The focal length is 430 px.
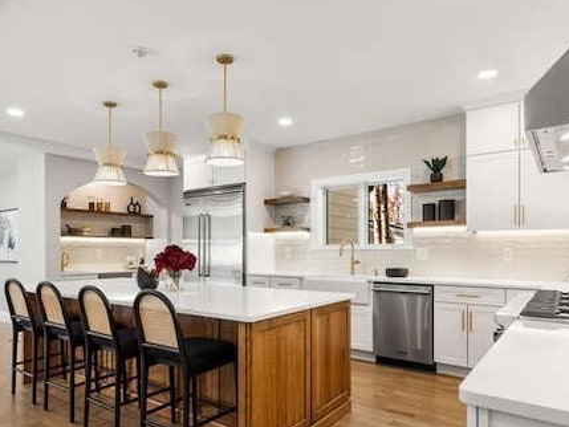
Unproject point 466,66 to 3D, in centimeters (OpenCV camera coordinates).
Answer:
(144, -115, 354)

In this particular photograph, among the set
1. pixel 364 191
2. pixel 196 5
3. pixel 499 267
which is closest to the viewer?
pixel 196 5

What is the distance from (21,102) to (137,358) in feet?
9.66

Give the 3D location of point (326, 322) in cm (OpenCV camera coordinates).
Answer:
(29, 75, 295)

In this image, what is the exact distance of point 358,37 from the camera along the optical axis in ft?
10.0

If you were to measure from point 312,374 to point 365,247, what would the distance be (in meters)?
2.76

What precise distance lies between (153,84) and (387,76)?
2014 millimetres

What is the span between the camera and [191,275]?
621 centimetres

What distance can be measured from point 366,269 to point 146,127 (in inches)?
125

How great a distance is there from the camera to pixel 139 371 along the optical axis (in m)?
2.71

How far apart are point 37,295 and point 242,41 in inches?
95.2

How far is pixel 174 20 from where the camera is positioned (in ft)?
9.23

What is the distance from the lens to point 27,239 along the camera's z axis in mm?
6393

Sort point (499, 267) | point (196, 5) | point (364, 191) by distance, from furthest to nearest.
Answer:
point (364, 191) → point (499, 267) → point (196, 5)

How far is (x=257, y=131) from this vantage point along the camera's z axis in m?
5.41

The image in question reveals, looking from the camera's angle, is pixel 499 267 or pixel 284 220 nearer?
pixel 499 267

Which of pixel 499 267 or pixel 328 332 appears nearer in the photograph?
pixel 328 332

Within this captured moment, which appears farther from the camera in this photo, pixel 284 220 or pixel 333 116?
pixel 284 220

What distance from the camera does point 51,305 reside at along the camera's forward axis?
124 inches

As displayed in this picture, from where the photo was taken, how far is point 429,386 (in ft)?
12.5

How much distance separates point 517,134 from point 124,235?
6.06 meters

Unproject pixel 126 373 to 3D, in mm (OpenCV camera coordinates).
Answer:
(-1234, 1253, 3316)

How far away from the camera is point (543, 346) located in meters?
1.34
